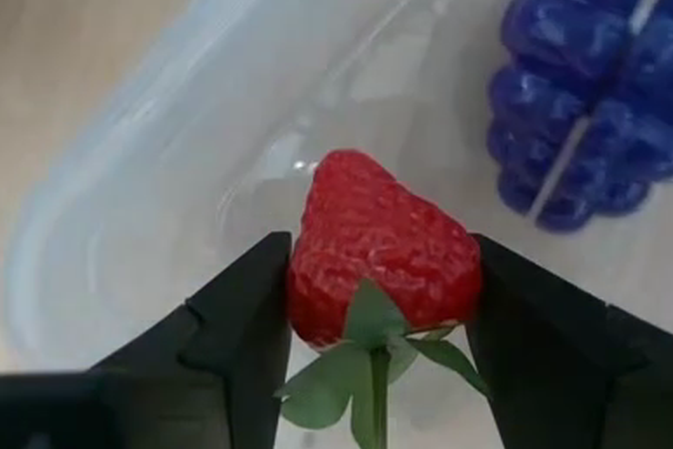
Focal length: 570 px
- Cam-frame gripper up/down to face the red strawberry at x=378, y=251: up
